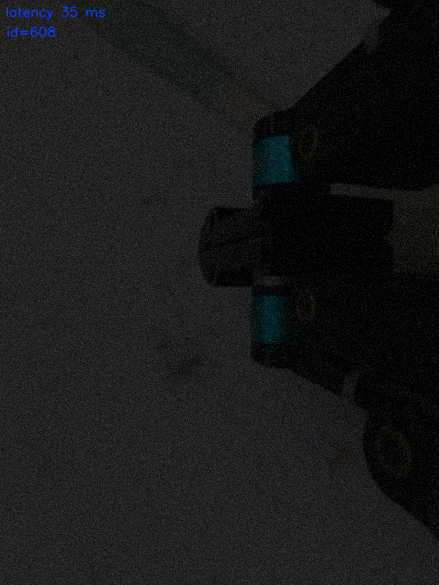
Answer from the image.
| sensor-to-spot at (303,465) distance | 11.7 cm |
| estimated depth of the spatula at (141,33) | 15.8 cm |
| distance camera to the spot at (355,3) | 11.6 cm |
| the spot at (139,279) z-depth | 15.1 cm |
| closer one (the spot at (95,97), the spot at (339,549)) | The spot at (339,549) |
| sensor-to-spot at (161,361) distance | 14.4 cm |
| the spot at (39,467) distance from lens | 16.9 cm |
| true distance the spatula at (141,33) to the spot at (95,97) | 2.9 cm |
